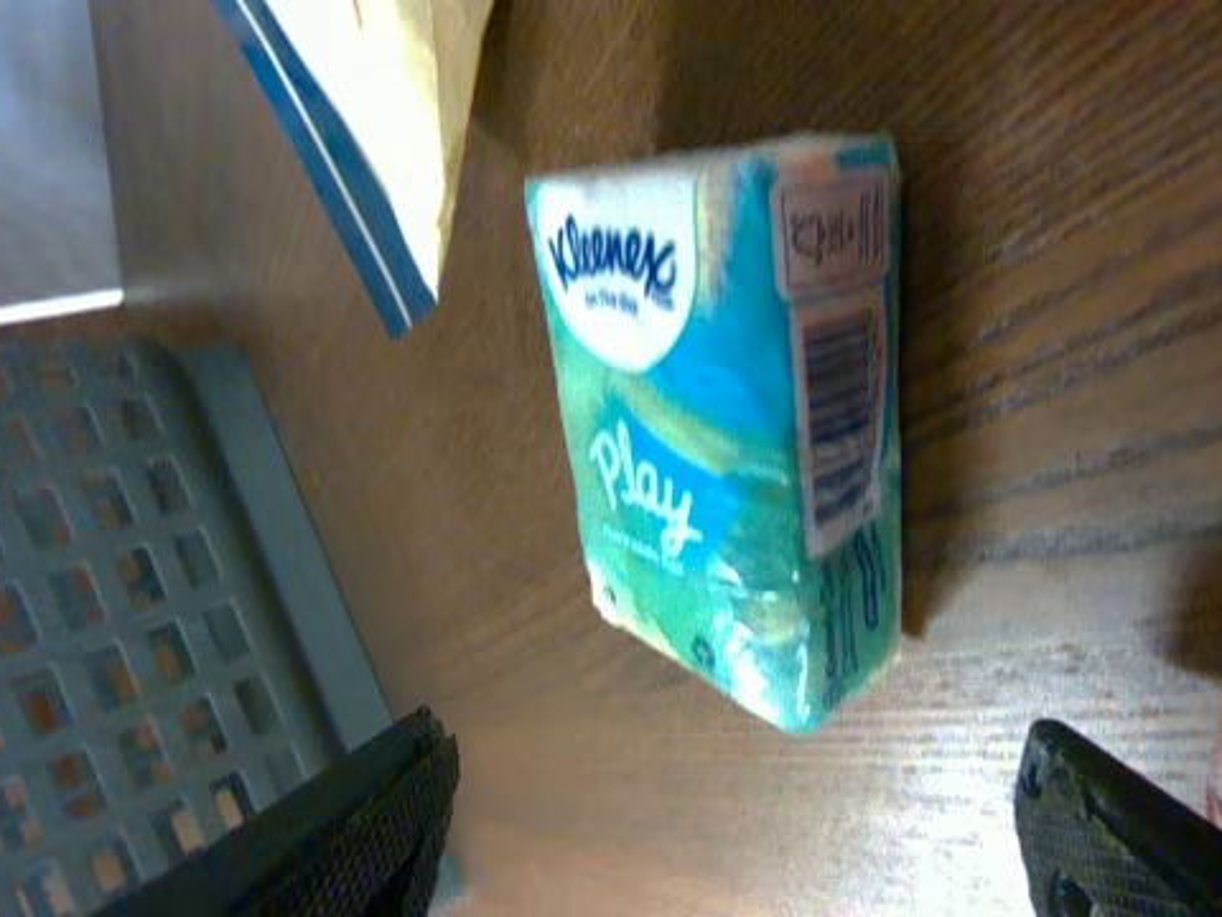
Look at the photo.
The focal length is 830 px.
The object referred to as the teal tissue pack seen at (714,253) is roughly eight centimetres long.
Seen from the camera, the teal tissue pack seen at (714,253) lies at a depth of nine centimetres.
